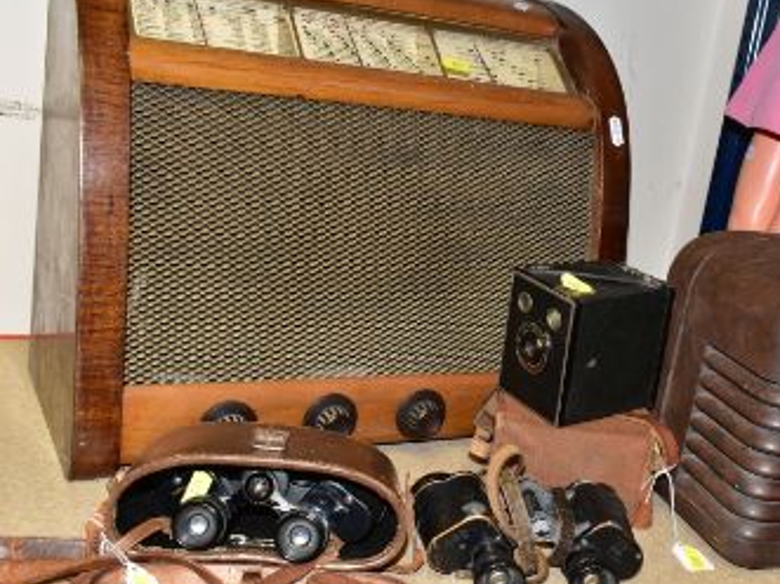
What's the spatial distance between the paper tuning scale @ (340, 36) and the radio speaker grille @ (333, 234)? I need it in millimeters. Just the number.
173
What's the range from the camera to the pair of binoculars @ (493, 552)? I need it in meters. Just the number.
1.363
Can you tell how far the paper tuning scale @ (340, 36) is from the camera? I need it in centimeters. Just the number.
149.5
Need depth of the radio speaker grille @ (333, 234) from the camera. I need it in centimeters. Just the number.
146.0
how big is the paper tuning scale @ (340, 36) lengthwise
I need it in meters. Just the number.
0.368
